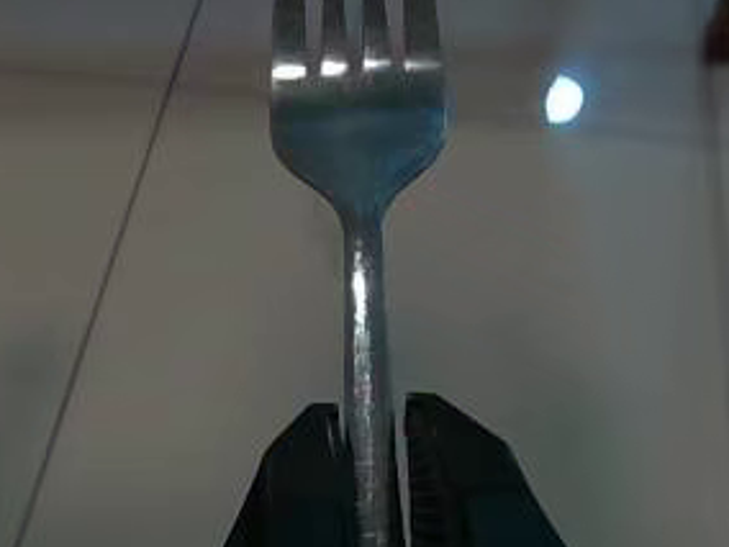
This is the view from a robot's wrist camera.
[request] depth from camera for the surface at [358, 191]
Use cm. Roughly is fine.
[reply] ~12 cm
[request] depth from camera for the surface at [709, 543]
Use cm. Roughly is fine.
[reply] ~81 cm
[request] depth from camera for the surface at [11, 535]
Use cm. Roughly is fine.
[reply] ~79 cm
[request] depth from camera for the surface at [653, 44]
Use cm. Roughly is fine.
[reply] ~112 cm
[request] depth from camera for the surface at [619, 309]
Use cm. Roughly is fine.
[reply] ~92 cm
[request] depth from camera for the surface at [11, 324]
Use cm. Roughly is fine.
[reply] ~89 cm
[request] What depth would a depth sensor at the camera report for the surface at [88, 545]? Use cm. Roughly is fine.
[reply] ~78 cm
